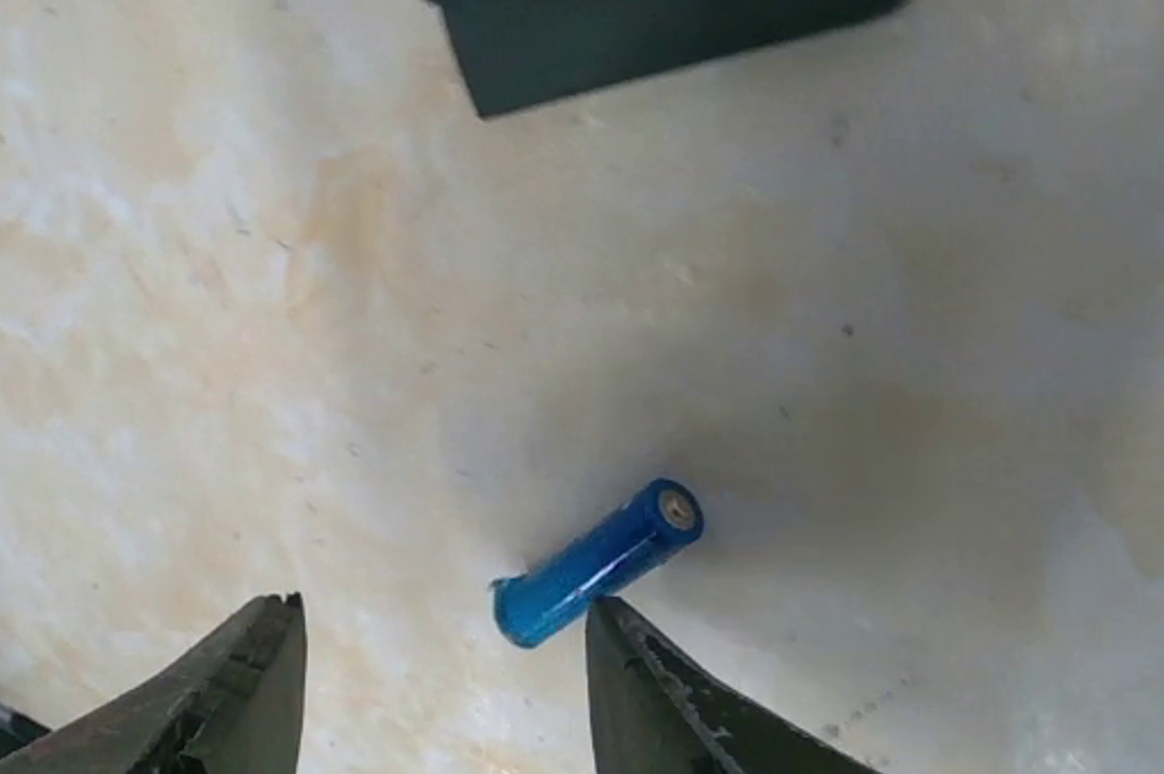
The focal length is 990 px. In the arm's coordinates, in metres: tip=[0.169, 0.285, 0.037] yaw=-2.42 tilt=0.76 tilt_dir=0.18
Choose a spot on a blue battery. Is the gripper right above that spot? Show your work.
Blue battery: at (540, 599)
Where the gripper would land: (537, 538)
Error right in the picture: about 0.007 m
Error up in the picture: about -0.005 m
Picture right, in the arm's axes = (cos(yaw), sin(yaw)) = (cos(-2.42), sin(-2.42)) = (-0.751, -0.661)
Picture up, in the arm's axes = (-sin(yaw), cos(yaw)) = (0.661, -0.751)
Move = error right * picture right + error up * picture up = 0.007 * (-0.751, -0.661) + (-0.005) * (0.661, -0.751) = (-0.009, -0.001) m
New position = tip + move = (0.169, 0.285) + (-0.009, -0.001) = (0.160, 0.284) m
Length of the move = sqrt((-0.009)^2 + (-0.001)^2) = 0.009 m
Lined up (within 0.02 m)? 0.009 < 0.02, so yes
